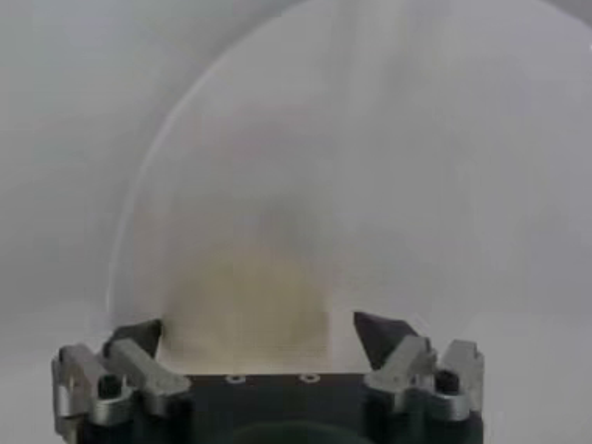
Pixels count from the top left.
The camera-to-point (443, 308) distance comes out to 0.275 m.
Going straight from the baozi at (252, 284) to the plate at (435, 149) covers 0.114 m.
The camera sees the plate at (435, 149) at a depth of 0.266 m.
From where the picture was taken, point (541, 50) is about 0.268 m away.
